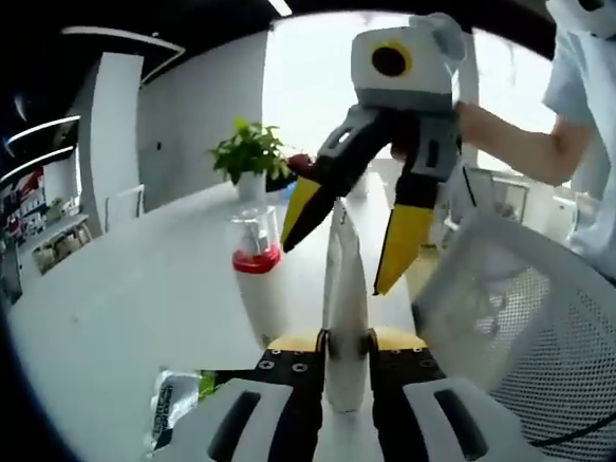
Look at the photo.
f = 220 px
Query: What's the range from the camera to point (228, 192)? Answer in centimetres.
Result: Point (228, 192) sits about 117.7cm away.
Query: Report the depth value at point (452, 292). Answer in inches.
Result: Its depth is about 9.2in.
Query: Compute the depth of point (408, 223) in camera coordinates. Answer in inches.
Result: 4.3in, roughly.
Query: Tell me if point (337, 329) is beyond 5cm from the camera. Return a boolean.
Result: True
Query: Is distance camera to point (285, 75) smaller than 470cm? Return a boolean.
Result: True
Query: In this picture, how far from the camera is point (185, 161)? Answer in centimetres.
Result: Roughly 238.4cm.
